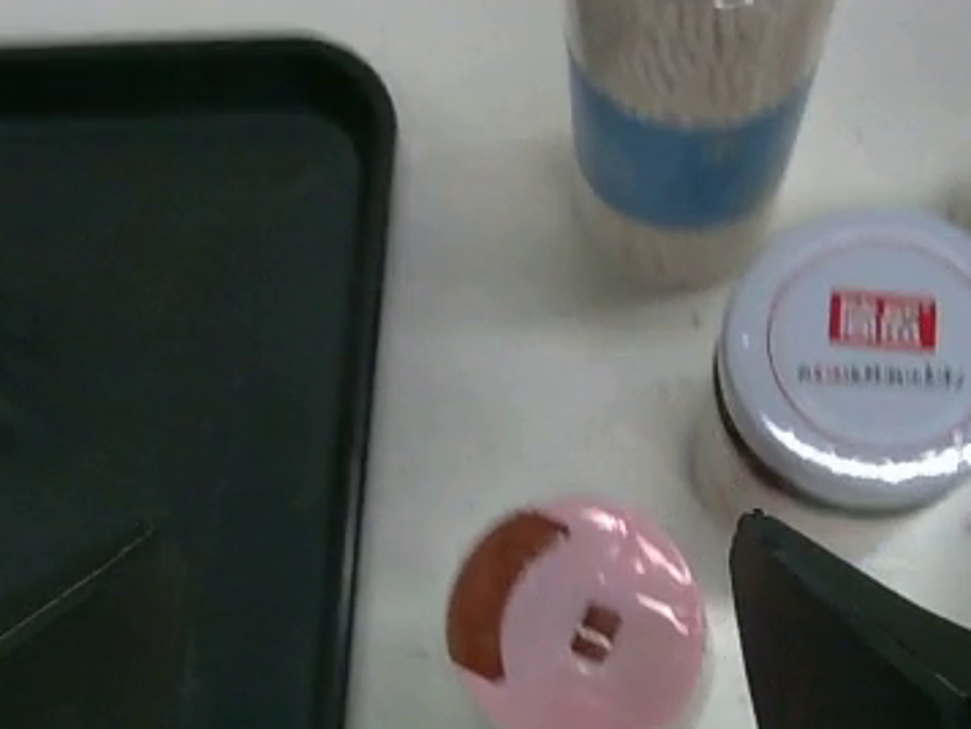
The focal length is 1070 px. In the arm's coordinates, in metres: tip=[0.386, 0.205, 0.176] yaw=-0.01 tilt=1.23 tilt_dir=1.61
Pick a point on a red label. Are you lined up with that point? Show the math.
Red label: pixel (869, 319)
Going straight down, the gripper lands at: (495, 604)
Offset right in the image ≈ 0.073 m
Offset up in the image ≈ 0.056 m
Image right, in the arm's axes = (cos(yaw), sin(yaw)) = (cos(-0.01), sin(-0.01)) = (1.000, -0.010)
Image up, in the arm's axes = (-sin(yaw), cos(yaw)) = (0.010, 1.000)
Move = offset right × image right + offset up × image up = 0.073 × (1.000, -0.010) + 0.056 × (0.010, 1.000) = (0.074, 0.055) m
Goal = tip + move = (0.386, 0.205) + (0.074, 0.055) = (0.460, 0.260) m
Length of the move = √(0.074² + 0.055²) = 0.092 m
Lined up (within 0.02 m)? 0.092 ≥ 0.02, so no
